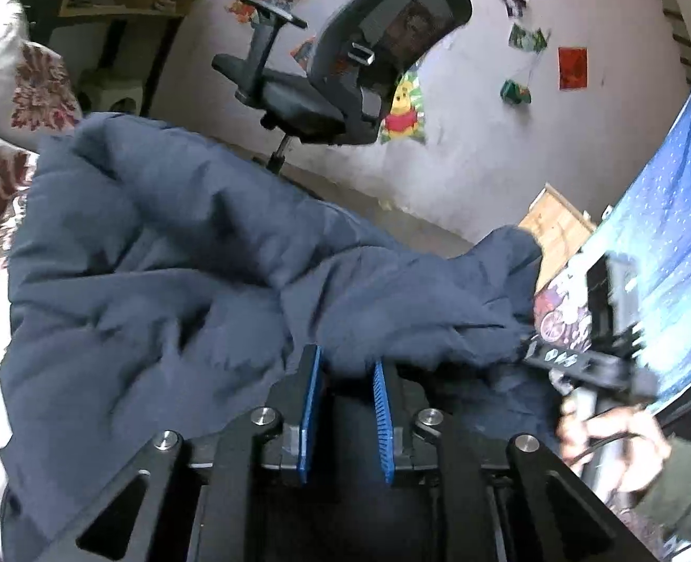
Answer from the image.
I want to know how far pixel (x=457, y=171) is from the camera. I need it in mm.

About 1887 millimetres.

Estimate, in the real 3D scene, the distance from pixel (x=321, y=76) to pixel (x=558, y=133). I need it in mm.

About 2042 millimetres.

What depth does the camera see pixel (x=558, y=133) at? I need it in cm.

About 176.7 centimetres.

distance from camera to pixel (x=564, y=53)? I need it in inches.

About 52.6 inches.

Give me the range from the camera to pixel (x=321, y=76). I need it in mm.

About 625 millimetres.

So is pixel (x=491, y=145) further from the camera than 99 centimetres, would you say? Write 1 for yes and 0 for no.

1

